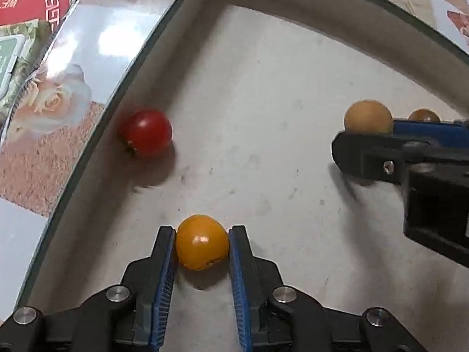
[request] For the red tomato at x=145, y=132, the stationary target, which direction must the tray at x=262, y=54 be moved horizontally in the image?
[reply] left
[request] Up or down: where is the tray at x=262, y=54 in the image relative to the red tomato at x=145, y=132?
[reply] up
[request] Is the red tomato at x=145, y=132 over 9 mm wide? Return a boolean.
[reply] true
